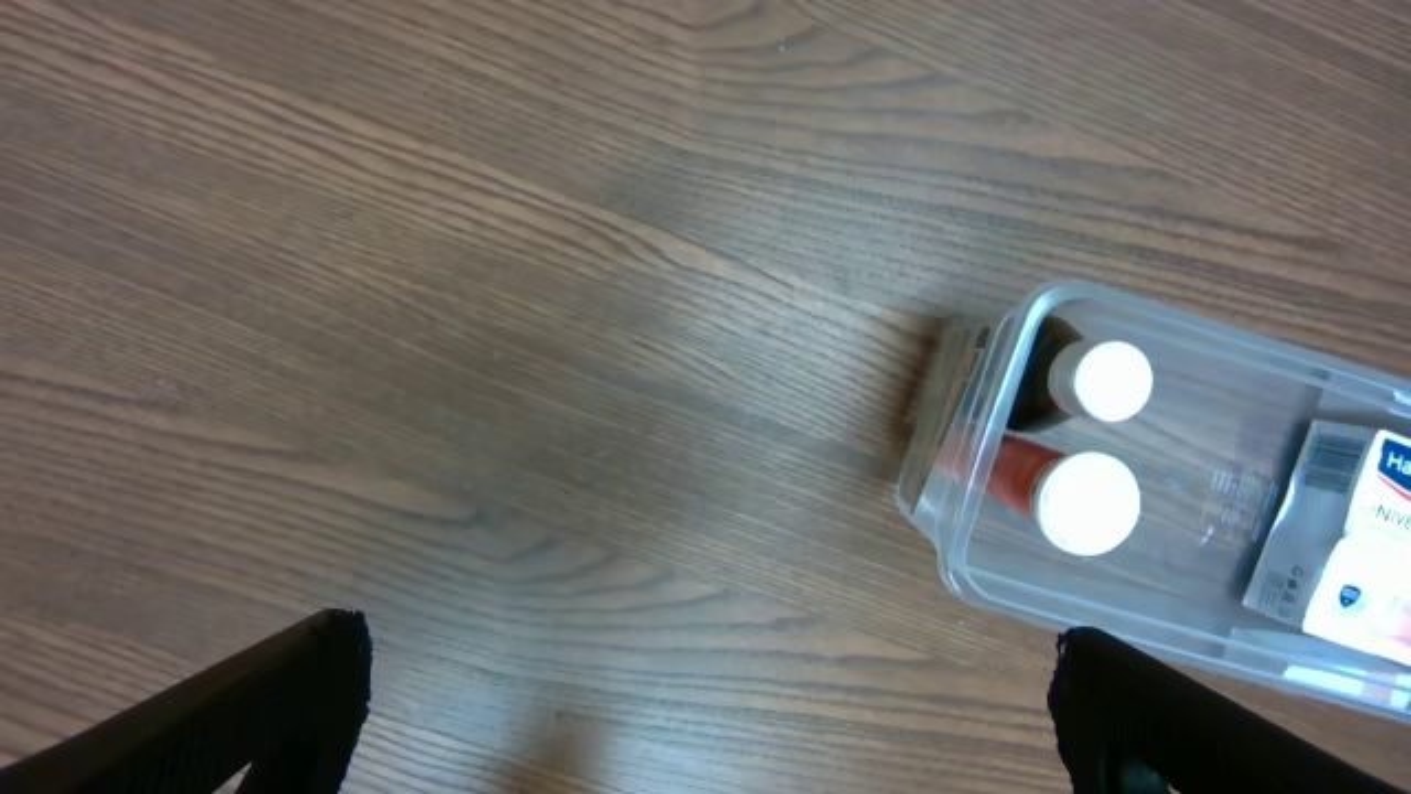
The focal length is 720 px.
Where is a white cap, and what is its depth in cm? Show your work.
Pixel: (1090, 492)
Edge pixels: (1035, 503), (1138, 503)
Size in pixels = 1138 − 1035 = 103 px
Actual size ≈ 3.4 cm
Distance = focal length × actual size / size in pixels = 720 × 3.4 / 103 = 23.8 cm
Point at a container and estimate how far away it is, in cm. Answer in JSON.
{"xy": [1207, 444], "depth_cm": 38.6}
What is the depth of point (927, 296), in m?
0.367
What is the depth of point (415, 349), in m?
0.349
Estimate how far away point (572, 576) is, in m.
0.366
